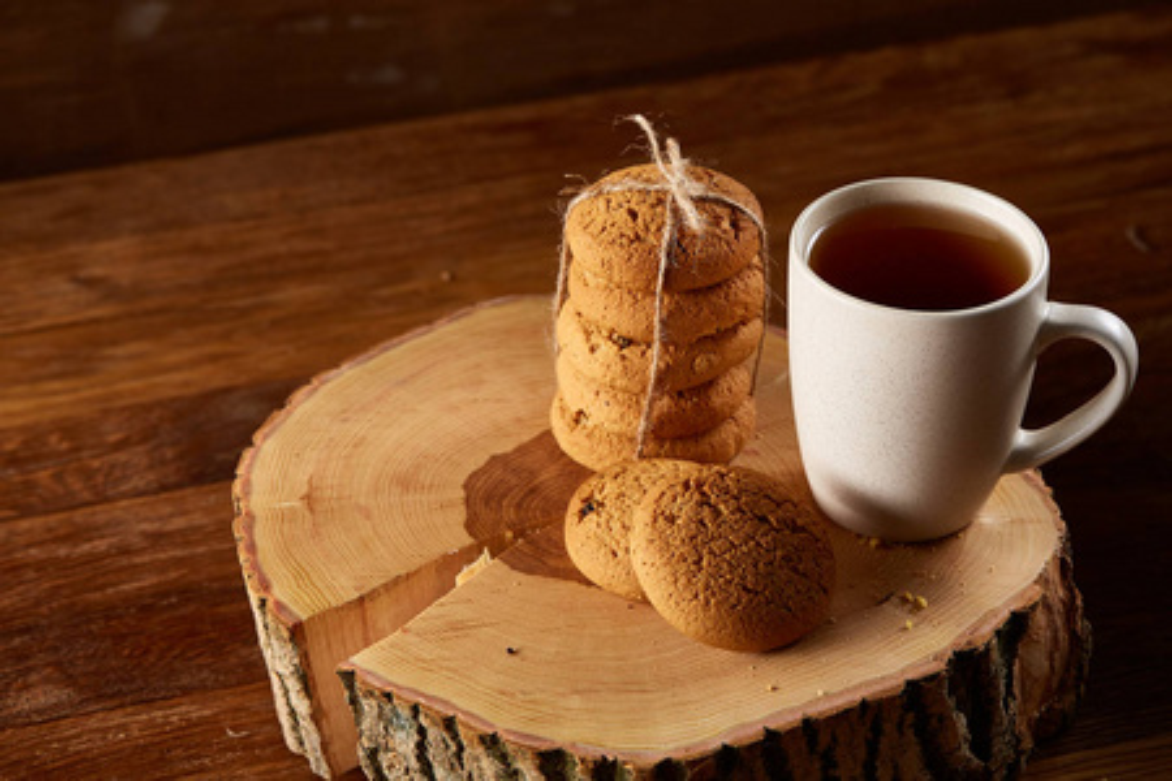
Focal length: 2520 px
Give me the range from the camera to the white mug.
79.5 centimetres

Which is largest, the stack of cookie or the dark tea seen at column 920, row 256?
the stack of cookie

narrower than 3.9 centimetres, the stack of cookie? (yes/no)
no

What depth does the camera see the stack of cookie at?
83.0 centimetres

